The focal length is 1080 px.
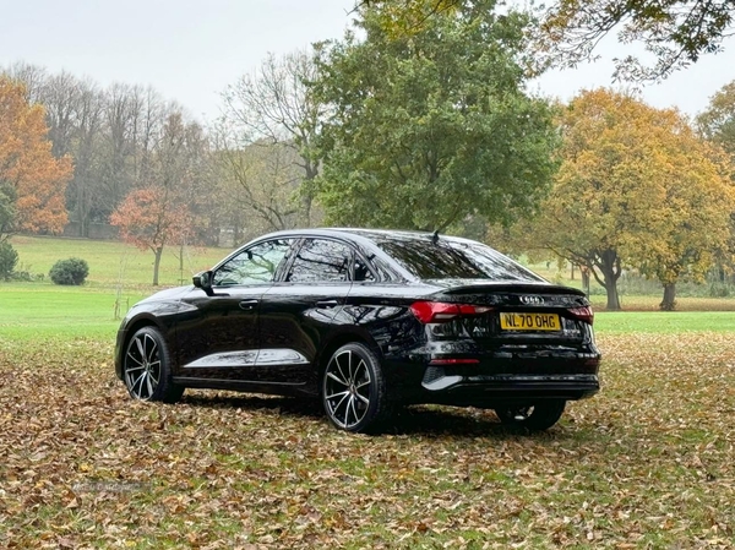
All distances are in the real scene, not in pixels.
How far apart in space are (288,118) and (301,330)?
148 ft

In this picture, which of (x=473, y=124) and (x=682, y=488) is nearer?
(x=682, y=488)

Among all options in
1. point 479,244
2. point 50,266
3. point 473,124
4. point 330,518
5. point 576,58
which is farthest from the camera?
point 50,266

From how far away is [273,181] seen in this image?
55.4m

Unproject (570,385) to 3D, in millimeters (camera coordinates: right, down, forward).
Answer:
(1566, 852, 8352)

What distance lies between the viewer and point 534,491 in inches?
255

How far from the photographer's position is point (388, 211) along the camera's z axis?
3753cm

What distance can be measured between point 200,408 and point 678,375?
7.74 meters

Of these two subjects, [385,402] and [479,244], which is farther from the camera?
[479,244]

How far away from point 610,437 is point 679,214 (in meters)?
47.3

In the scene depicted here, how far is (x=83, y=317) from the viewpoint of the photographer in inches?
1414

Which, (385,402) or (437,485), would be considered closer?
(437,485)

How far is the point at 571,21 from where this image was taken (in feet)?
57.8

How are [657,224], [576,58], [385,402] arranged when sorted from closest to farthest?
[385,402] → [576,58] → [657,224]

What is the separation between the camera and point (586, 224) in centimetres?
5312

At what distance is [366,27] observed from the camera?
3928 centimetres

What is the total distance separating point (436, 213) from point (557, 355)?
93.6 ft

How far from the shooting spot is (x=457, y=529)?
5555mm

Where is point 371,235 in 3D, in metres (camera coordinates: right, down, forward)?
(0.04, -0.33, 9.15)

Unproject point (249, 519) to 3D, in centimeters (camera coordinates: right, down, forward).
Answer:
(-62, 129, 568)

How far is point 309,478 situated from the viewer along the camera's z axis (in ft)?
22.1

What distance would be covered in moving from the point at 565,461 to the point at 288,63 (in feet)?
159

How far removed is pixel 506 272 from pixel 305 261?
172cm
